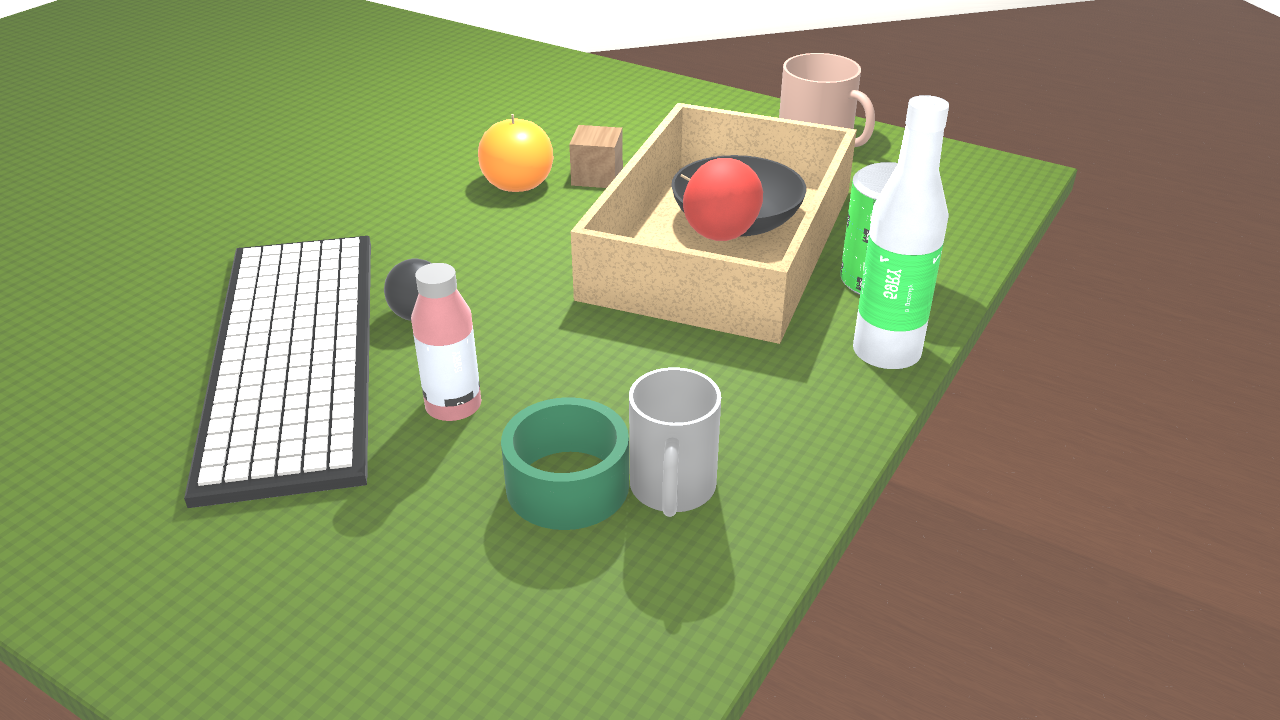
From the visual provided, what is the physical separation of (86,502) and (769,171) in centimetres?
72.2

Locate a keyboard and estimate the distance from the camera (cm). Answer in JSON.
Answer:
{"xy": [288, 375], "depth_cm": 89.8}

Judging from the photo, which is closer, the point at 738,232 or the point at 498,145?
the point at 738,232

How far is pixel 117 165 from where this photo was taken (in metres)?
1.241

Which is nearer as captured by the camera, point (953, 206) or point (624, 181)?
point (624, 181)

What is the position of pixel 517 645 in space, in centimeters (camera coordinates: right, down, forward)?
(-7.9, 18.5, 69.8)

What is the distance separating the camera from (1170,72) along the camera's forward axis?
3.765 metres

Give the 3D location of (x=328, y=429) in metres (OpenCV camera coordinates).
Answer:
(-0.245, 0.055, 0.847)

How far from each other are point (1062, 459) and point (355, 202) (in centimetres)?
157.8

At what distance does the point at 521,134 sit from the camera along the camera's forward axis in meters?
1.141

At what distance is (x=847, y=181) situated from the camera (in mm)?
1159

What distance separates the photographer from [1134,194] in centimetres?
305.8

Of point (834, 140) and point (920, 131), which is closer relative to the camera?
point (920, 131)

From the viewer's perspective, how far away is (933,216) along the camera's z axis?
0.848 meters

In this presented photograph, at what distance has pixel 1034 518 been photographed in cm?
204.1

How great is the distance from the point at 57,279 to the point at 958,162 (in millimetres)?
966

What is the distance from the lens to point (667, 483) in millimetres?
731

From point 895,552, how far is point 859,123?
93.2cm

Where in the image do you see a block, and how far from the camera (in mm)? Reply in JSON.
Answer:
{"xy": [595, 155], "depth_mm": 1173}
